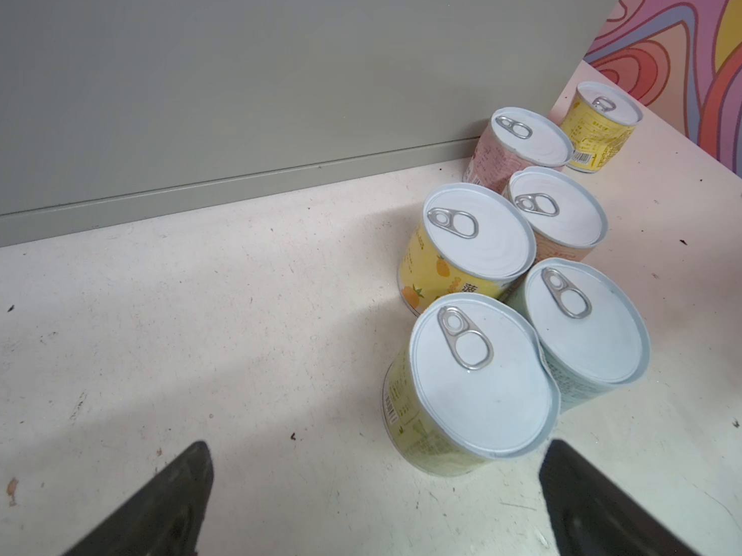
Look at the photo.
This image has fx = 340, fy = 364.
**Horizontal and vertical move so the jaws point at the pink can? Round it.**
0.13 m to the right and 0.05 m up to line up with the pink can.

